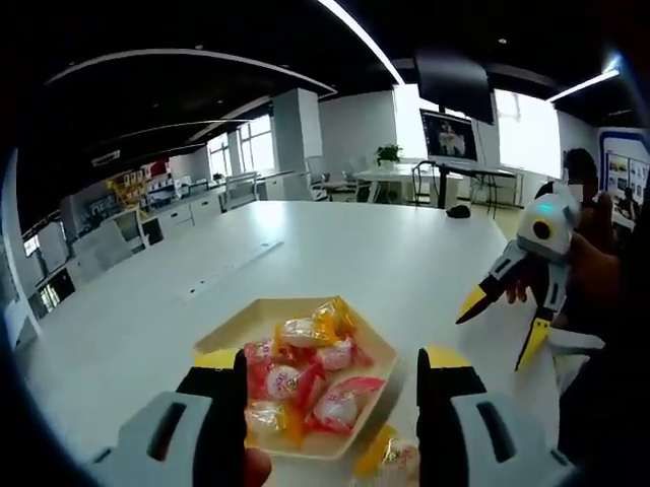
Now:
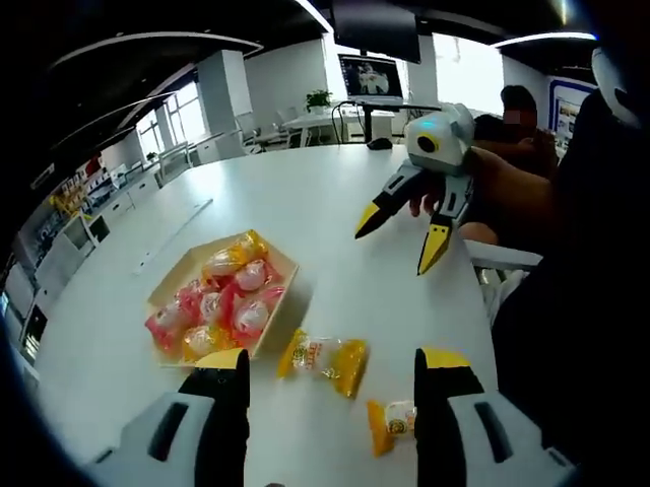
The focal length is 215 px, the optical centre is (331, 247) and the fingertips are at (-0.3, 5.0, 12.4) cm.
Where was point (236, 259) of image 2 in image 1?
[322, 333]
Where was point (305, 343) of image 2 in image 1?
[396, 444]
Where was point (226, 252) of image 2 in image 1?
[311, 321]
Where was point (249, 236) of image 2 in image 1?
[335, 305]
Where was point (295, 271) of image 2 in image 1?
[394, 362]
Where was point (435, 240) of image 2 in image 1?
[537, 336]
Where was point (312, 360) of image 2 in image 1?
[403, 464]
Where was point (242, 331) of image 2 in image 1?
[324, 424]
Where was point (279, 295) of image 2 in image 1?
[376, 391]
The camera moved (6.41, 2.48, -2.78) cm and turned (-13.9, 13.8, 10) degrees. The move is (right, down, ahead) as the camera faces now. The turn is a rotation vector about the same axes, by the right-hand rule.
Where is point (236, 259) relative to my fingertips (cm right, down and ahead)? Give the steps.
In image 1: (322, 333)
Lens distortion: too large to triangulate
Depth by eye: about 22.6 cm
Right of the camera: about -10.8 cm
Down from the camera: about 1.3 cm
From the fingertips = (right, down, depth) - fingertips = (-10.8, 1.3, 22.6) - (-0.3, 5.0, 12.4) = (-10.5, -3.7, 10.2) cm
Between the fingers? no
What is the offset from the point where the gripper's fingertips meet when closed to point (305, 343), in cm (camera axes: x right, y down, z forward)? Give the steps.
In image 1: (396, 444)
Lens distortion: too large to triangulate
Depth by eye: about 17.1 cm
Right of the camera: about -2.3 cm
Down from the camera: about 8.3 cm
From the fingertips = (right, down, depth) - fingertips = (-2.3, 8.3, 17.1) - (-0.3, 5.0, 12.4) = (-2.0, 3.3, 4.7) cm
Between the fingers? no
